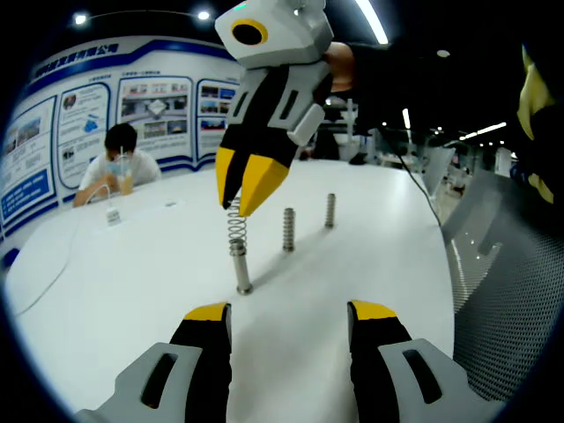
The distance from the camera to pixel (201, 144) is 2.027 m.
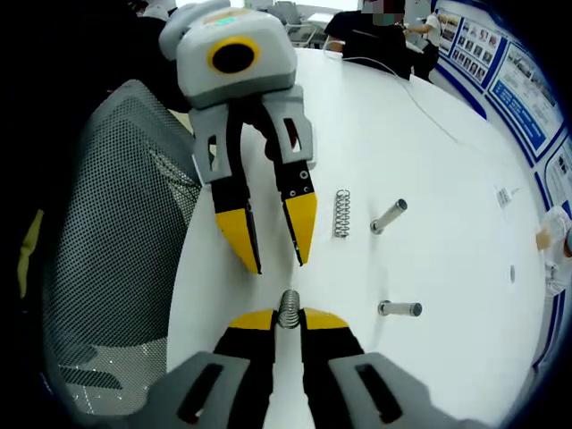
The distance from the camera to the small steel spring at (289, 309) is 0.119 m.
